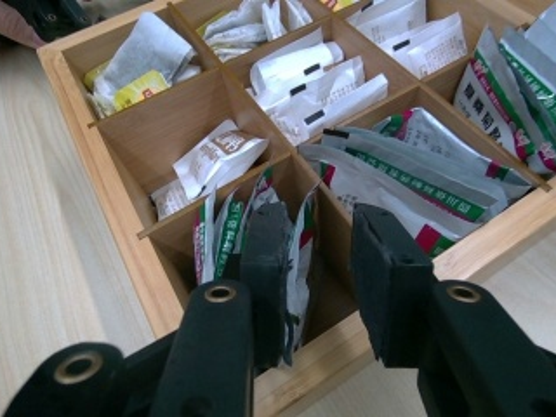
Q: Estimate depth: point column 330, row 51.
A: ~21.2 centimeters
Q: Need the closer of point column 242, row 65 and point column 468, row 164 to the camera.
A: point column 468, row 164
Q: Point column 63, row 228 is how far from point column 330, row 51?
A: ~19.6 centimeters
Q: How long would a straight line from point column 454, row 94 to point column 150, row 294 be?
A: ~17.2 centimeters
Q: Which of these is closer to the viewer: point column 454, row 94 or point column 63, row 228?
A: point column 454, row 94
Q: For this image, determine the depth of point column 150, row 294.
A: ~13.4 centimeters
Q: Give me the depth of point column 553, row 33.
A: ~16.5 centimeters
